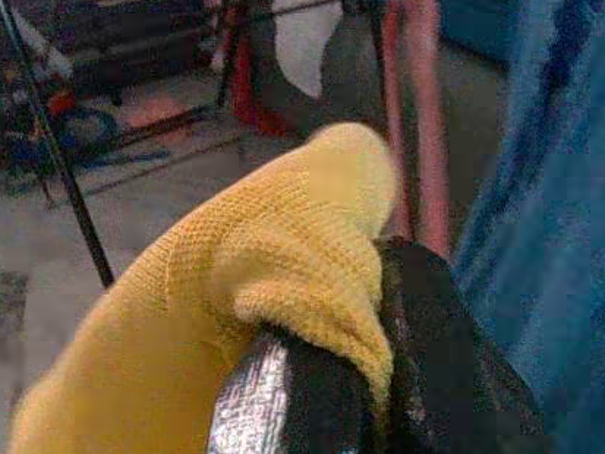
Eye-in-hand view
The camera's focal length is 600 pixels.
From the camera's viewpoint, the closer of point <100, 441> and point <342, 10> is point <100, 441>.
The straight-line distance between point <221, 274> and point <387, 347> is 22 mm.
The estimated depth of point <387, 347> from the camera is 64 mm.
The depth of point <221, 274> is 74 mm.
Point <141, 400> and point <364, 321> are 52 mm apart.
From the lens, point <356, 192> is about 87 mm away.
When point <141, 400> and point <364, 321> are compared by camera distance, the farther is point <141, 400>.
